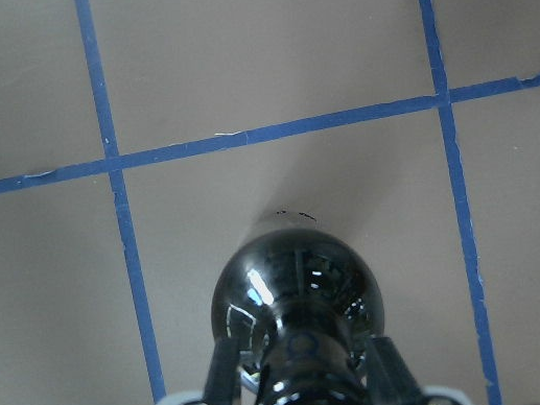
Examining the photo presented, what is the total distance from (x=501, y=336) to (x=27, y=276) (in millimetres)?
348

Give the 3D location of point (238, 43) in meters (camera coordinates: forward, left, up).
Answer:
(0.340, 0.022, 0.114)

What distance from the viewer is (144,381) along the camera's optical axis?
1.182 ft

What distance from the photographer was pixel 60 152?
1.142 ft

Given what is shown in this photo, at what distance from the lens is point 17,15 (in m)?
0.341

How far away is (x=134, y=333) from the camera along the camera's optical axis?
358mm

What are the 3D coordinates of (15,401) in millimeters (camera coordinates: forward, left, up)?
(363, 190, -148)

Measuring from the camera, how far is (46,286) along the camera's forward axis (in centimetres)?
35.6

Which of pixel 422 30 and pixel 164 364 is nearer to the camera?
pixel 422 30

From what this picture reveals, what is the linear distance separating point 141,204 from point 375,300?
20.1 cm

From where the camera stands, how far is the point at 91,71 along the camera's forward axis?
0.343 meters

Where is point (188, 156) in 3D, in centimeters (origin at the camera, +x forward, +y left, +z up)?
(34.7, 5.9, 3.4)

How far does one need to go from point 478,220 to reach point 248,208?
0.544 feet

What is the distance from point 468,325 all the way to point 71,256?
0.293 meters

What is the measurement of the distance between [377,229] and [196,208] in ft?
0.430

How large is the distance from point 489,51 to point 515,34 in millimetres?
22

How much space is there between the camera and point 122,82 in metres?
0.343

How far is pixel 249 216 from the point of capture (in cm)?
34.9

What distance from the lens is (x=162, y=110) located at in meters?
0.344
